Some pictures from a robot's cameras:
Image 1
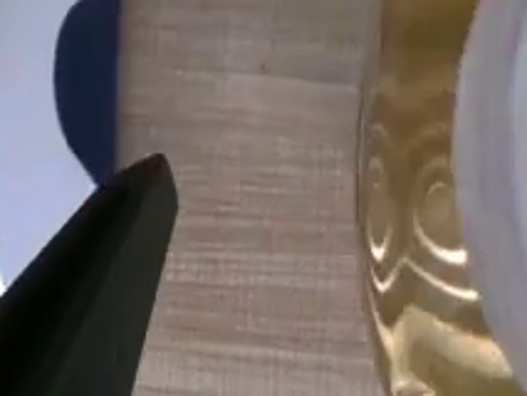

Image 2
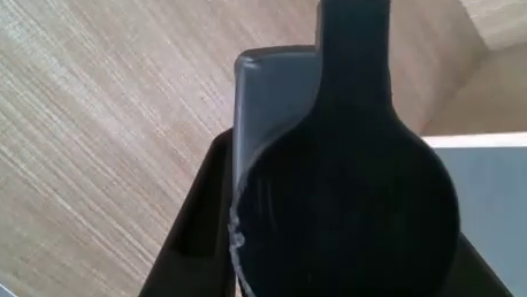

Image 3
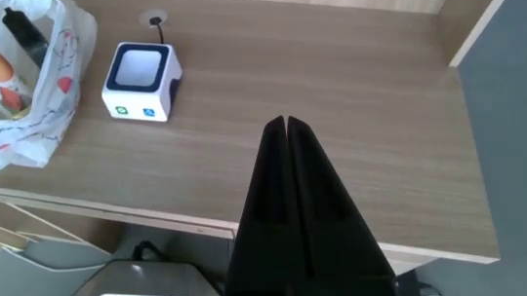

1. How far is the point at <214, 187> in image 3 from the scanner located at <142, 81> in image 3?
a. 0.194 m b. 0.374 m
a. 0.194 m
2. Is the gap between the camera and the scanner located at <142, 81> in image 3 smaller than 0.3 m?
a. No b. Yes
a. No
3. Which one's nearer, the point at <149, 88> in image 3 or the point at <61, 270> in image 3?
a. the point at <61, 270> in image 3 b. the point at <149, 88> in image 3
b. the point at <149, 88> in image 3
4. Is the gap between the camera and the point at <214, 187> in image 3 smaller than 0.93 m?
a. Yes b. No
a. Yes
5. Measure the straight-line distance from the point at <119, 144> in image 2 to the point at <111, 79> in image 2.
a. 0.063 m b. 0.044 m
b. 0.044 m
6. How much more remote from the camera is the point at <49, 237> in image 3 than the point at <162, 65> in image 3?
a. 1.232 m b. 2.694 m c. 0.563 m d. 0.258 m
c. 0.563 m
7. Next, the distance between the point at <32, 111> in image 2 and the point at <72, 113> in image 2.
0.023 m
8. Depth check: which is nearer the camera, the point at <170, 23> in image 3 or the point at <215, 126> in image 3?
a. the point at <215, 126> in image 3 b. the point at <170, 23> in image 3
a. the point at <215, 126> in image 3
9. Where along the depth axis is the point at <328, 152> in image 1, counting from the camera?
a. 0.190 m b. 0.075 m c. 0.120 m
a. 0.190 m
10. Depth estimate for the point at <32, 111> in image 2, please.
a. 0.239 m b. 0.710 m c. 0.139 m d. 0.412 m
a. 0.239 m
